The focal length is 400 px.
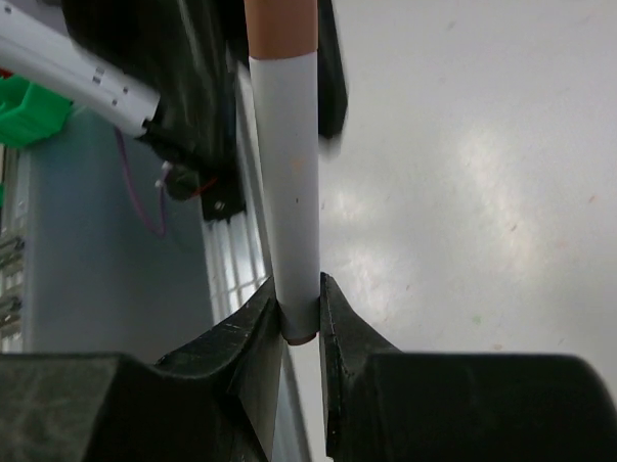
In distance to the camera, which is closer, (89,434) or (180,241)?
(89,434)

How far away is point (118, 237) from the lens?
66.9 cm

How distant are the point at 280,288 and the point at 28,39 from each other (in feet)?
1.384

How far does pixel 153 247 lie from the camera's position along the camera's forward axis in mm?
627

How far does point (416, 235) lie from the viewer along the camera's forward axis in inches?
17.84

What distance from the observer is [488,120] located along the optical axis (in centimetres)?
45.0

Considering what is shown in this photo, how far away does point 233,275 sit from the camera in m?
0.547

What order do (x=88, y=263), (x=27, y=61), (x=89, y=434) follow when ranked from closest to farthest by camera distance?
(x=89, y=434) → (x=27, y=61) → (x=88, y=263)

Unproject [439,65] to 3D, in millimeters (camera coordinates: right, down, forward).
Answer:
(162, -205, 494)

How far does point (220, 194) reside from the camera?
0.587 m

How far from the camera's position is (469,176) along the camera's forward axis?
44.4cm

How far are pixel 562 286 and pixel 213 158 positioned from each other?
44.9 centimetres

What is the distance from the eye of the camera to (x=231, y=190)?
57.9cm

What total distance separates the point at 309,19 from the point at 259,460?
9.1 centimetres

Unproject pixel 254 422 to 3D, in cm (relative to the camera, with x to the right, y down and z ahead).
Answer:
(-1.0, 3.7, 7.6)

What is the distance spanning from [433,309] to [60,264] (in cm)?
64.6

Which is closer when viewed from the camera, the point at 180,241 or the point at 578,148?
the point at 578,148
